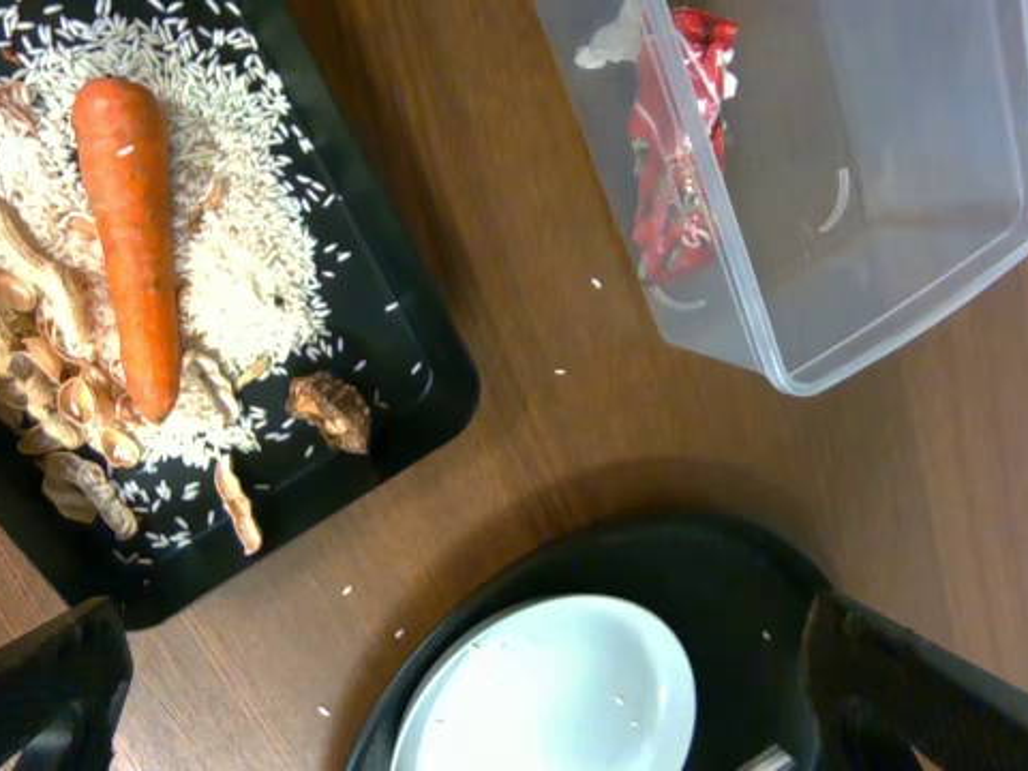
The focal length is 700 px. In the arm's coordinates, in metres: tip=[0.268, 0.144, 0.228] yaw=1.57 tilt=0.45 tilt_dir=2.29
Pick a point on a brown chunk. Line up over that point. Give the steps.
Brown chunk: pixel (328, 403)
Going straight down, the gripper lands at: (288, 379)
Error right in the picture: about 0.016 m
Error up in the picture: about -0.010 m
Picture right, in the arm's axes = (cos(yaw), sin(yaw)) = (cos(1.57), sin(1.57)) = (0.001, 1.000)
Picture up, in the arm's axes = (-sin(yaw), cos(yaw)) = (-1.000, 0.001)
Move = error right * picture right + error up * picture up = 0.016 * (0.001, 1.000) + (-0.010) * (-1.000, 0.001) = (0.010, 0.016) m
New position = tip + move = (0.268, 0.144) + (0.010, 0.016) = (0.278, 0.160) m
Length of the move = sqrt(0.010^2 + 0.016^2) = 0.019 m
Already lined up (within 0.02 m)? 0.019 < 0.02, so yes
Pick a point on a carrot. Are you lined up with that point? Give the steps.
Carrot: pixel (118, 116)
Going straight down, the gripper lands at: (288, 379)
Error right in the picture: about -0.060 m
Error up in the picture: about 0.103 m
Picture right, in the arm's axes = (cos(yaw), sin(yaw)) = (cos(1.57), sin(1.57)) = (0.001, 1.000)
Picture up, in the arm's axes = (-sin(yaw), cos(yaw)) = (-1.000, 0.001)
Move = error right * picture right + error up * picture up = -0.060 * (0.001, 1.000) + 0.103 * (-1.000, 0.001) = (-0.103, -0.060) m
New position = tip + move = (0.268, 0.144) + (-0.103, -0.060) = (0.165, 0.084) m
Length of the move = sqrt((-0.103)^2 + (-0.060)^2) = 0.119 m
Lined up (within 0.02 m)? 0.119 >= 0.02, so no
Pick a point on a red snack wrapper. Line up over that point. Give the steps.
Red snack wrapper: pixel (671, 234)
Going straight down, the gripper lands at: (288, 379)
Error right in the picture: about 0.166 m
Error up in the picture: about 0.066 m
Picture right, in the arm's axes = (cos(yaw), sin(yaw)) = (cos(1.57), sin(1.57)) = (0.001, 1.000)
Picture up, in the arm's axes = (-sin(yaw), cos(yaw)) = (-1.000, 0.001)
Move = error right * picture right + error up * picture up = 0.166 * (0.001, 1.000) + 0.066 * (-1.000, 0.001) = (-0.066, 0.166) m
New position = tip + move = (0.268, 0.144) + (-0.066, 0.166) = (0.202, 0.310) m
Length of the move = sqrt((-0.066)^2 + 0.166^2) = 0.179 m
Already lined up (within 0.02 m)? 0.179 >= 0.02, so no
